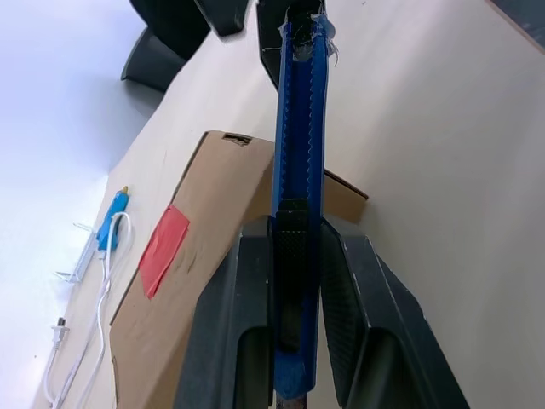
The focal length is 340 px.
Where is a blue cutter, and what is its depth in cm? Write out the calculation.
Location: (299, 163)
Endpoints: (273, 199), (321, 202)
Size in pixels = sqrt((321 - 273)**2 + (202 - 199)**2) = 48 px
Real size ~ 1.4 cm
Depth = focal length * real size / size in pixels = 340 * 1.4 / 48 = 9.9 cm
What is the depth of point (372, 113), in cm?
21.7
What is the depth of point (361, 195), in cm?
18.2
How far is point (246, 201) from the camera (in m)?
0.135
